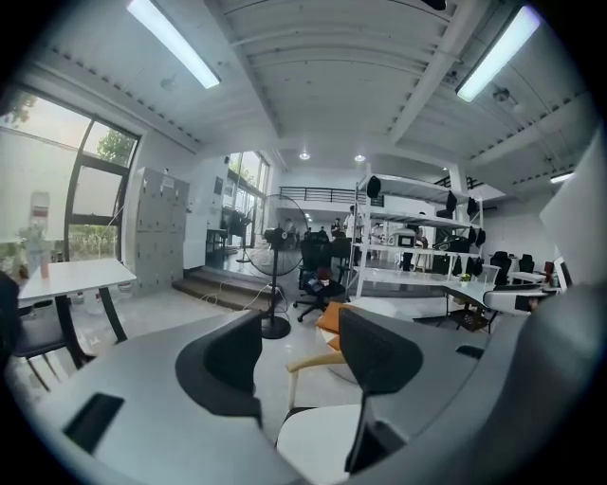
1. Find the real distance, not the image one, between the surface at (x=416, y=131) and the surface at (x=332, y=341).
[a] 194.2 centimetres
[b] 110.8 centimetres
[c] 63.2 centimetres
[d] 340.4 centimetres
d
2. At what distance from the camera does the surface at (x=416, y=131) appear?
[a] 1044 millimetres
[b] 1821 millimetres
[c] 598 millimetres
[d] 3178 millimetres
b
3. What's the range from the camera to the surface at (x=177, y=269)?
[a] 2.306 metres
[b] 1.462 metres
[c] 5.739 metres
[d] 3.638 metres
a
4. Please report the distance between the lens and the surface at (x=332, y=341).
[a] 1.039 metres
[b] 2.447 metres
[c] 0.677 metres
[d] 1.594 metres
a
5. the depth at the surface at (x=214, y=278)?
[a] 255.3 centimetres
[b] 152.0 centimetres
a
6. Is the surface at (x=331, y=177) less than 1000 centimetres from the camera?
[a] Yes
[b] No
a
